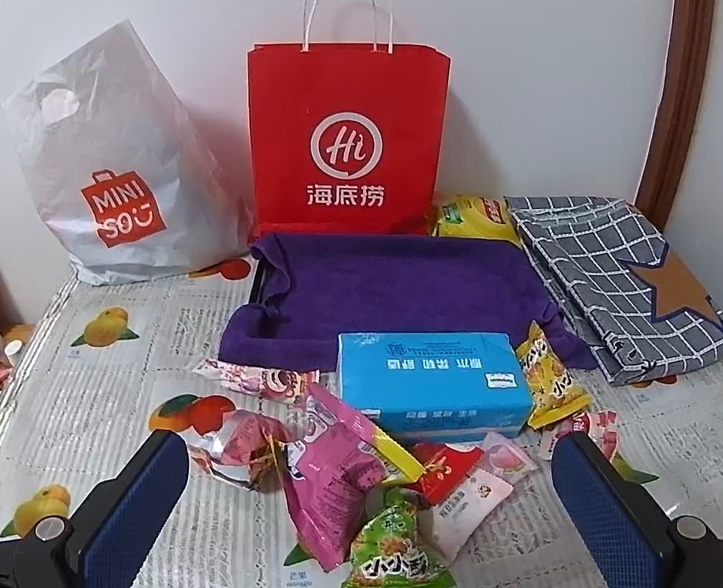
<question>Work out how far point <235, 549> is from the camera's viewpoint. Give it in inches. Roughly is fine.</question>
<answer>Maybe 10 inches.</answer>
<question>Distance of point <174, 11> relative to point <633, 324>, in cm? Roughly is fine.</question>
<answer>Estimated: 71 centimeters.</answer>
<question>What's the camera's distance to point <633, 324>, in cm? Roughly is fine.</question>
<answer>Point <633, 324> sits about 45 centimeters away.</answer>
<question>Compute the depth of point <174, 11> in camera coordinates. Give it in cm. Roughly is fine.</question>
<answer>Close to 47 centimeters.</answer>
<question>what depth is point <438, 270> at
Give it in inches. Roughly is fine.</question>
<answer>22 inches.</answer>
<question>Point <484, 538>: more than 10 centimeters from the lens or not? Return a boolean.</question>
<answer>True</answer>
